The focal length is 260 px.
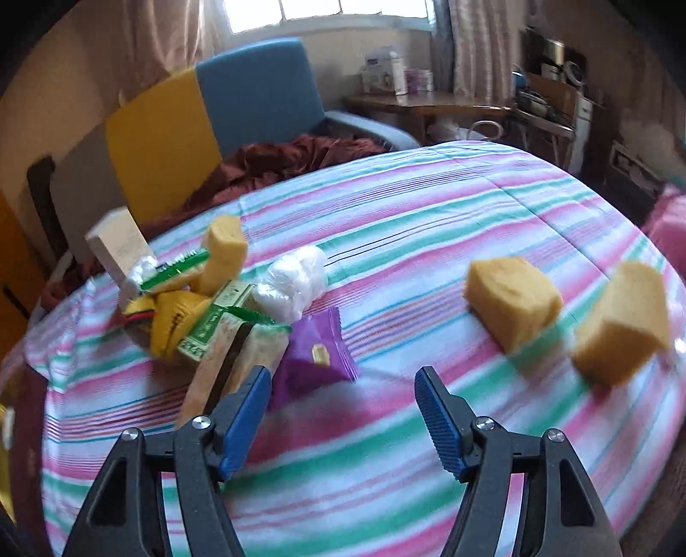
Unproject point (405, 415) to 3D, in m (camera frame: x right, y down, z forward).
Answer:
(0.036, 0.065, 0.135)

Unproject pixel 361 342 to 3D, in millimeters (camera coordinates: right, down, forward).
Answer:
(13, 29, 174)

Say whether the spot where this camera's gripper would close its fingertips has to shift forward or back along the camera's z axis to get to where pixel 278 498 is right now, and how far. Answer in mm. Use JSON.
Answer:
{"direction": "back", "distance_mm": 18}

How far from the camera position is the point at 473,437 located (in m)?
0.067

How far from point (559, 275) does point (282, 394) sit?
25.2 cm

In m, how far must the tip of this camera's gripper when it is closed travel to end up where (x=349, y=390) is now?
0.029

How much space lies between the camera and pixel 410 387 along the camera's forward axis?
0.147m

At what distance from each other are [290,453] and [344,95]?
1.301m

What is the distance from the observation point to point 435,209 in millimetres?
264

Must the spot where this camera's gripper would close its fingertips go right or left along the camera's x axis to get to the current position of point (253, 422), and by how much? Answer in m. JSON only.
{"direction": "left", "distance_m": 0.035}

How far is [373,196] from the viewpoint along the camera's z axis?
0.299 m

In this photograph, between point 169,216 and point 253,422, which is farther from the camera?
point 169,216

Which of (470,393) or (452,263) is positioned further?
(452,263)

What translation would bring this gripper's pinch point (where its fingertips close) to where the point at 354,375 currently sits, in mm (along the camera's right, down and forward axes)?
(7, 10, 28)

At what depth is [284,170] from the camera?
0.502 meters

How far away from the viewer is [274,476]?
0.120 meters

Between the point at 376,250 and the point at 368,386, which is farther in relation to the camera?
the point at 376,250

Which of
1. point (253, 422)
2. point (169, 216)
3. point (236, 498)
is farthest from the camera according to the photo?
point (169, 216)

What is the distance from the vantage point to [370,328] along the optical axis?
0.180m

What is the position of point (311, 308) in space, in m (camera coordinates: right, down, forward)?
(-0.023, 0.007, 0.200)

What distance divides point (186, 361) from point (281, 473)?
3.89 inches

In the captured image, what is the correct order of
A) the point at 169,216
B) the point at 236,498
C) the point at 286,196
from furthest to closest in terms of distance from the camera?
the point at 169,216, the point at 286,196, the point at 236,498

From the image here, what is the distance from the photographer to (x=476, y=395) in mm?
134

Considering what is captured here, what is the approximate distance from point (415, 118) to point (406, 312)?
73.7 centimetres

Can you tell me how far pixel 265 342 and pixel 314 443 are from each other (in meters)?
0.063

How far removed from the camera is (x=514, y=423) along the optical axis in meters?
0.116

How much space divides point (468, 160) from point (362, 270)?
310 millimetres
